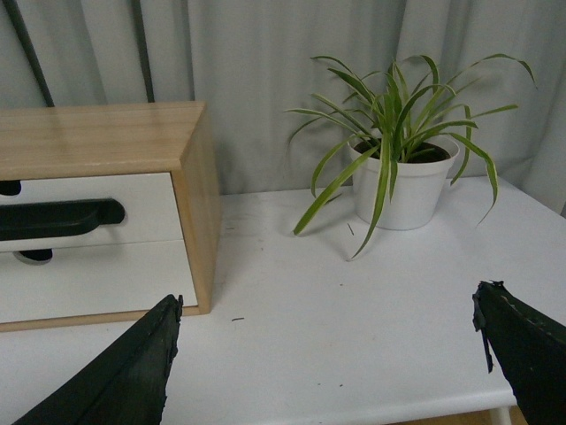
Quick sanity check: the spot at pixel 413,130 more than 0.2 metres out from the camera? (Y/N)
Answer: Y
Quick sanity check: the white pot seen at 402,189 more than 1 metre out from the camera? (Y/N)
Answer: N
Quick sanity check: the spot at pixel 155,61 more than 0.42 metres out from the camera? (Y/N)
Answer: Y
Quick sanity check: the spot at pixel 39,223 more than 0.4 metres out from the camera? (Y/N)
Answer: N
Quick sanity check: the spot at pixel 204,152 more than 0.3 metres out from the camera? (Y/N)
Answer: Y
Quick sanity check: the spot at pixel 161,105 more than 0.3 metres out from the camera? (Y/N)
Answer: Y
